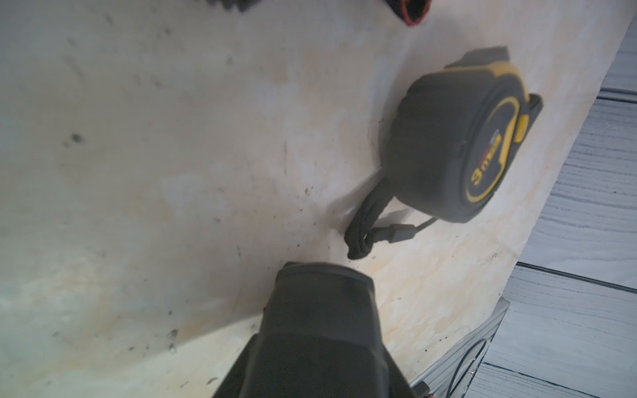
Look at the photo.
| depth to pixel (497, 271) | 28.1 cm |
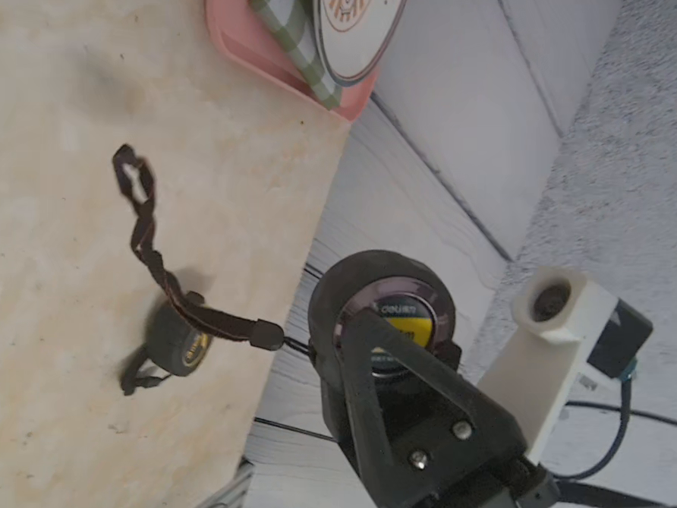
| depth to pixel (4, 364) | 26.0 cm |
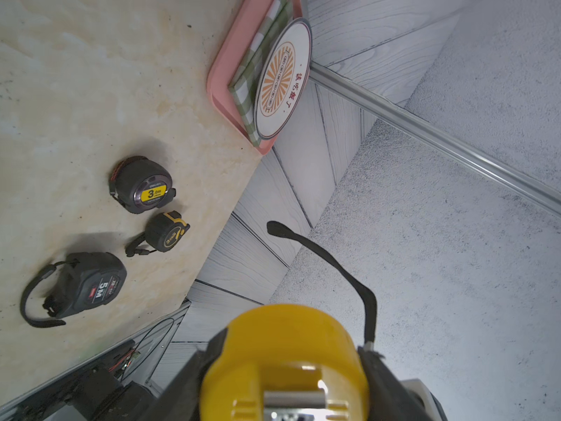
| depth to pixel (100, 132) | 23.9 cm |
